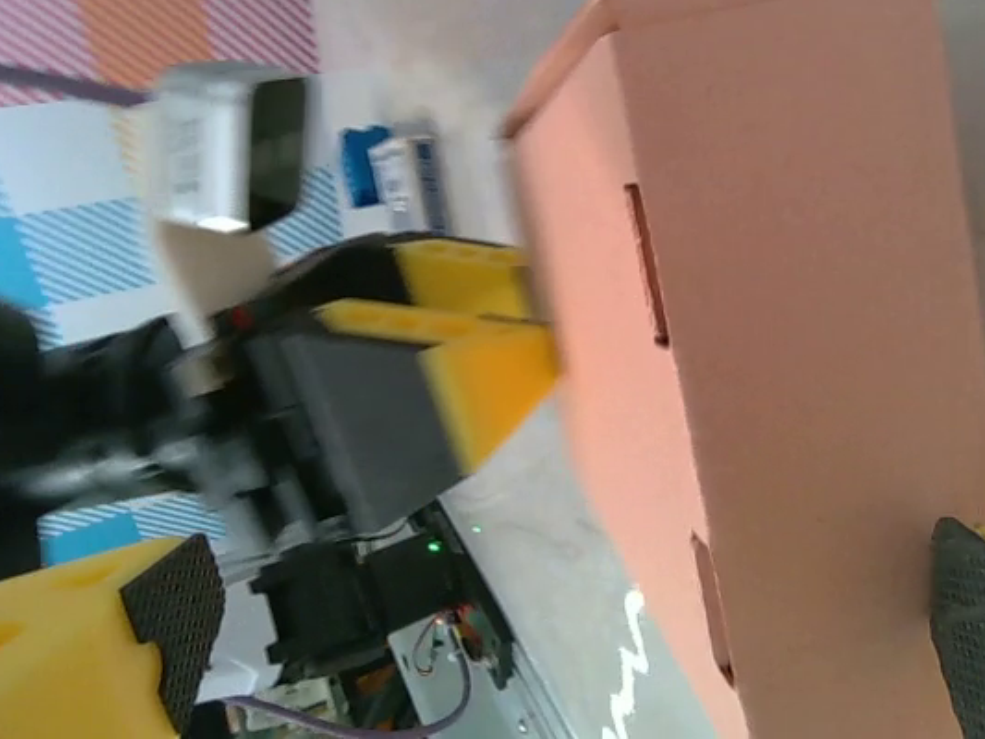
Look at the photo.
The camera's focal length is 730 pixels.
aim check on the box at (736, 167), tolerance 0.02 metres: No.
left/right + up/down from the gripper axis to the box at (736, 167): 0.021 metres right, then 0.047 metres up.
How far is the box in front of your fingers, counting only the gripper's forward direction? 0.021 metres.
